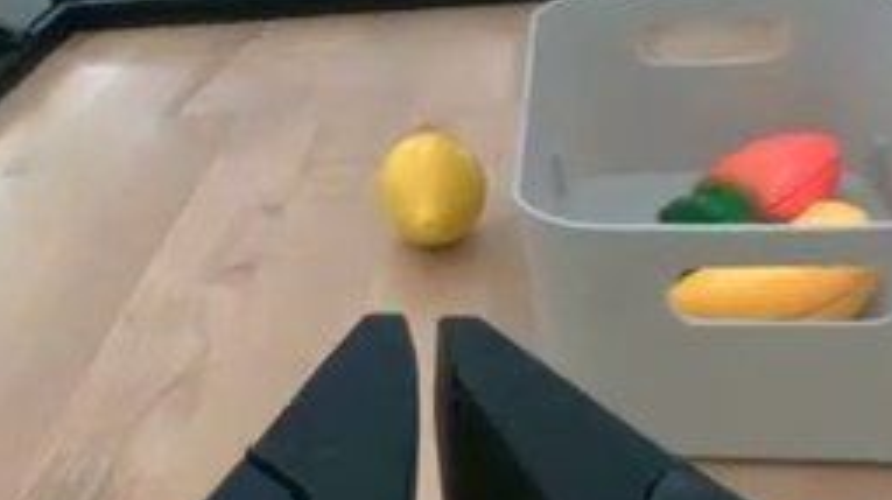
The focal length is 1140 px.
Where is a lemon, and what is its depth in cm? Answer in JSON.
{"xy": [425, 187], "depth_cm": 43.4}
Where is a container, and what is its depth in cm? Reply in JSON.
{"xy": [792, 253], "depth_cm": 28.4}
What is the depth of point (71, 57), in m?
0.722
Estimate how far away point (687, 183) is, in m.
0.466
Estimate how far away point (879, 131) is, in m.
0.434
